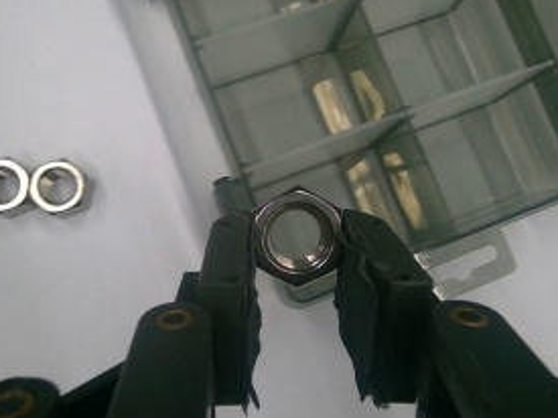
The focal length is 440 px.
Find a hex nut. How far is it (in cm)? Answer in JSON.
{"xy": [297, 270], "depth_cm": 10.4}
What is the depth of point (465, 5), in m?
0.206
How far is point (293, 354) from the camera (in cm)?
18.4
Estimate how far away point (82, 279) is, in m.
0.179
